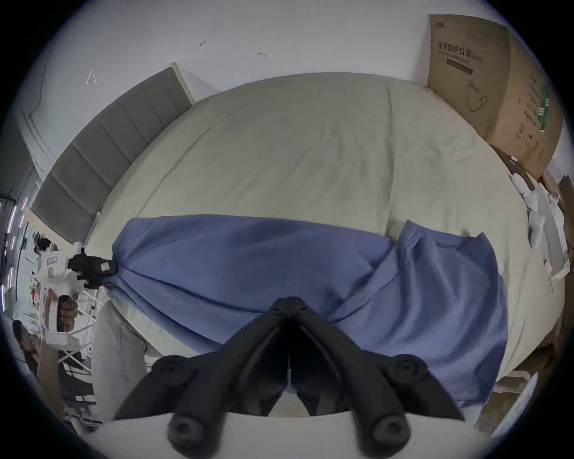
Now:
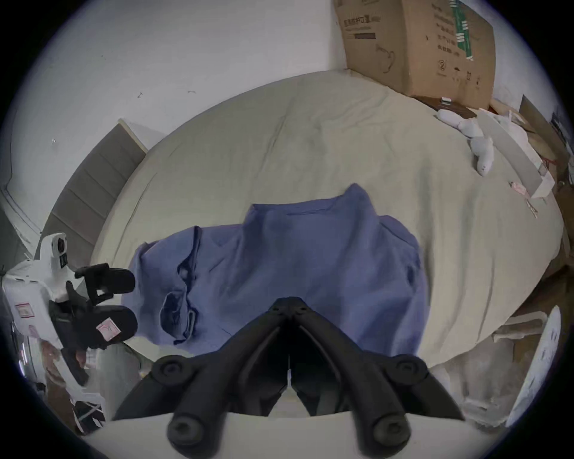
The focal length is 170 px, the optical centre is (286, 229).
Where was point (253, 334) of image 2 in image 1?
on the gripper
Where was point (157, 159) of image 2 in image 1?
[211, 113]
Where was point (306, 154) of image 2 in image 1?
[431, 177]
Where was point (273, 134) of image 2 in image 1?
[386, 135]
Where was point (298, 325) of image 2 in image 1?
on the gripper
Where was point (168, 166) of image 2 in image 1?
[233, 124]
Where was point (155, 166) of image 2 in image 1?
[210, 120]
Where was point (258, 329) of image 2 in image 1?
on the gripper
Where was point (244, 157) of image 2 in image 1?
[359, 148]
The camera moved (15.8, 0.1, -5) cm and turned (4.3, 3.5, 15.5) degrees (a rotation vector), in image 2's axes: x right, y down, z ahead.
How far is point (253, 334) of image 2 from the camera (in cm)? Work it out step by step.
In image 1: it moves with the camera, so can't triangulate
Depth by eye ~ 6.6 cm
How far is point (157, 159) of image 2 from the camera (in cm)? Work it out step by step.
In image 1: (211, 113)
Lens distortion: too large to triangulate
Depth by eye ~ 60.0 cm
